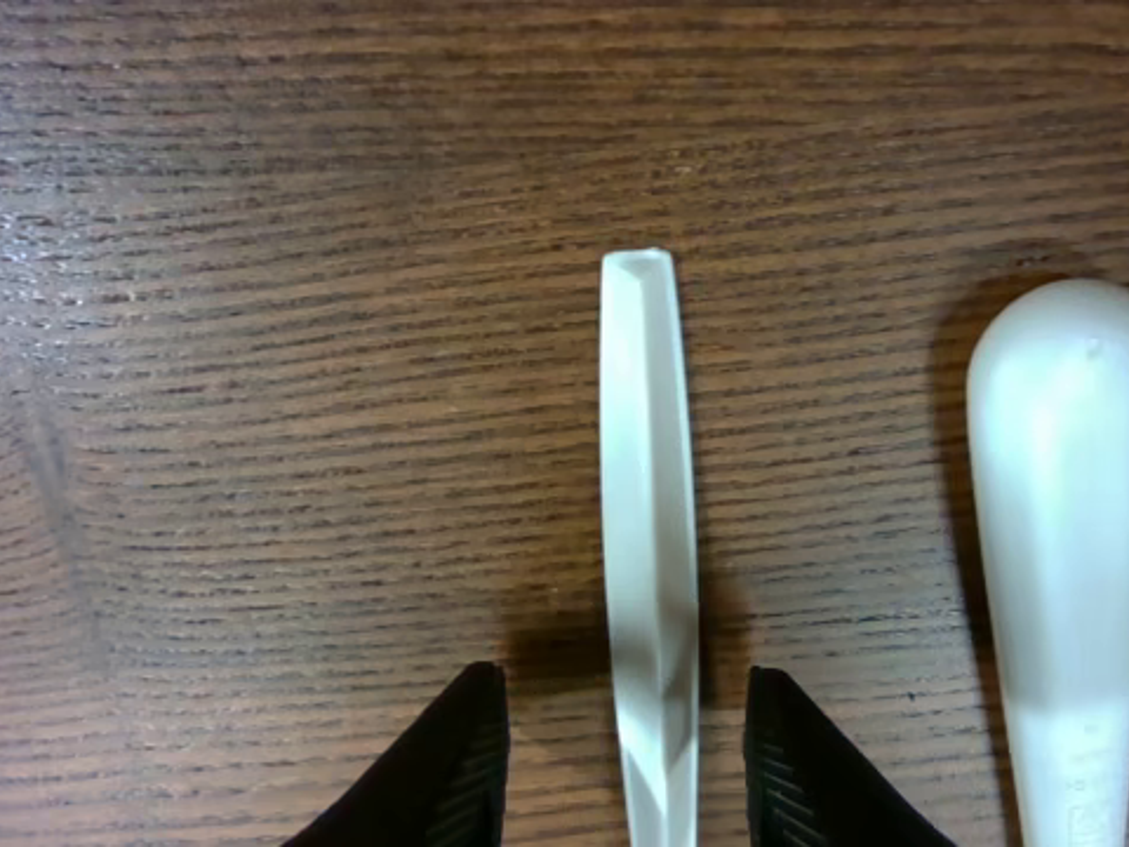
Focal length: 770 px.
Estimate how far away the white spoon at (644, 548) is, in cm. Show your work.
True size ~ 1.1 cm
Edges: (602, 550), (694, 546)
Size in pixels = sqrt((694 - 602)**2 + (550 - 546)**2) = 92 px
Depth = focal length * true size / size in pixels = 770 * 1.1 / 92 = 9.2 cm
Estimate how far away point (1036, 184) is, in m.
0.084
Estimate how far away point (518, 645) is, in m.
0.098
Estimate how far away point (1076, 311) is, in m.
0.079
